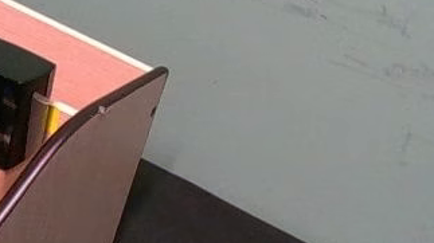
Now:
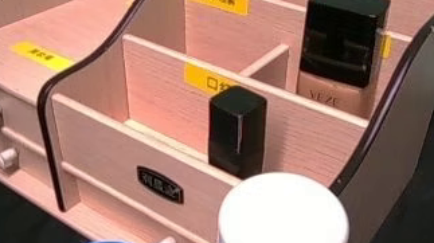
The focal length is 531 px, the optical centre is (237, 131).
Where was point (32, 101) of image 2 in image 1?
out of view
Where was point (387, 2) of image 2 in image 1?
[51, 66]
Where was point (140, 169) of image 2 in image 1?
out of view
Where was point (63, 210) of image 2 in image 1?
out of view
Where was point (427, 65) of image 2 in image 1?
[99, 150]
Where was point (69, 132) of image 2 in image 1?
out of view
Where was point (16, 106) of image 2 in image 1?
out of view
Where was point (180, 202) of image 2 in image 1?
out of view
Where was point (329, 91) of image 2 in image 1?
out of view
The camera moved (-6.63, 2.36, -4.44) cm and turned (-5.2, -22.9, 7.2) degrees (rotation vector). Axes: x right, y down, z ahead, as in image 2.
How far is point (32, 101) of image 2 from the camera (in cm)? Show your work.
Same point in image 1: out of view, so can't triangulate
Depth ≈ 29.6 cm
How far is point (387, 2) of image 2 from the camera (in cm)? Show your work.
Same point in image 1: (51, 66)
Lens distortion: small
Corrected for the turn = (51, 66) rotated by (5.2, 22.9, -7.2) degrees = (260, 31)
Shift in x = 260 - 387 = -127 px
Pixels from centre = 260 - 237 = 23 px
Depth = (focal length × move right - pixels from centre × move ahead) / shift = (531 × (-6.63) - 23 × (-4.44)) / (-127) = (-3520.53 - (-102.12)) / (-127) = -3418.41 / (-127) = 26.9 cm
